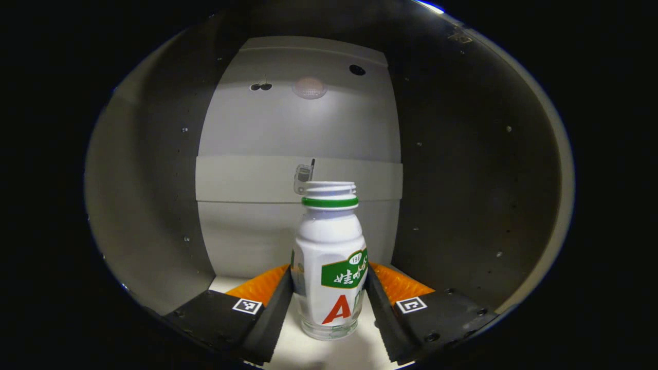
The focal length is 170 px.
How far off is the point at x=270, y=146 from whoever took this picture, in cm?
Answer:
Around 23.5 cm.
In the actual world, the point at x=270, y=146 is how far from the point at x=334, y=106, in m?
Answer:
About 0.138 m, straight-line.
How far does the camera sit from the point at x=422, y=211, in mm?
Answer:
Maybe 242 mm.
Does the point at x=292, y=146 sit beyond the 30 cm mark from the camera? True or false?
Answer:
false
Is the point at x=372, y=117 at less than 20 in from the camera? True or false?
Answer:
true
